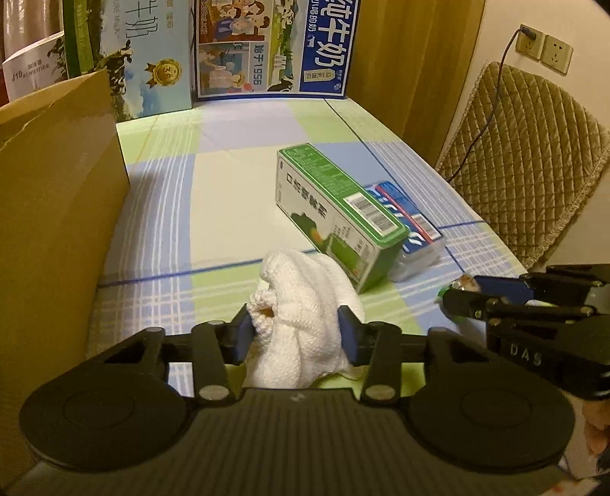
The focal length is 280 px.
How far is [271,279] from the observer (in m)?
0.132

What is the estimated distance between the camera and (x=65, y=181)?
13.1 centimetres

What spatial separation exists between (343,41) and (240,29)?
0.180 meters

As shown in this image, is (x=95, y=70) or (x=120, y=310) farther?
(x=95, y=70)

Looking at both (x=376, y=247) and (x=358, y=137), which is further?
(x=358, y=137)

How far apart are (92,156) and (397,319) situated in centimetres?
25.6

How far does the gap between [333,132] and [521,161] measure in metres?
0.509

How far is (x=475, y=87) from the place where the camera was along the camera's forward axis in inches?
22.87

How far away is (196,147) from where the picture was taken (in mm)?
321

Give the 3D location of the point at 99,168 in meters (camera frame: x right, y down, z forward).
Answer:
(-0.159, -0.059, 0.183)

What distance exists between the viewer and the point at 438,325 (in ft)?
0.607

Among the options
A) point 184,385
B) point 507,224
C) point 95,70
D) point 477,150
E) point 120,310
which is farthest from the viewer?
point 477,150

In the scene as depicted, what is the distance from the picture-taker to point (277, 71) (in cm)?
43.3

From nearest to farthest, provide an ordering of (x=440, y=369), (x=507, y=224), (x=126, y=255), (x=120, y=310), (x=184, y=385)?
1. (x=440, y=369)
2. (x=184, y=385)
3. (x=120, y=310)
4. (x=126, y=255)
5. (x=507, y=224)

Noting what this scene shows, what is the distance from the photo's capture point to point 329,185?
19.1 centimetres

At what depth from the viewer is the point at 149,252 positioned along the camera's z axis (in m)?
0.206

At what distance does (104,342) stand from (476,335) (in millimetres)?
267

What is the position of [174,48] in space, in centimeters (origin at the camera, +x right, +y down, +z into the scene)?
(-18.6, -29.0, 32.5)

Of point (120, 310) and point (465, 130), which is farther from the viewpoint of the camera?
point (465, 130)

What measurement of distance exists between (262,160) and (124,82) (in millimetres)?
275

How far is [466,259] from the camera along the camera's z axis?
0.235 m

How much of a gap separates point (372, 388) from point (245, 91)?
0.500 metres

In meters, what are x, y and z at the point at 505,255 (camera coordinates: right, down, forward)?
(0.222, 0.014, 0.246)
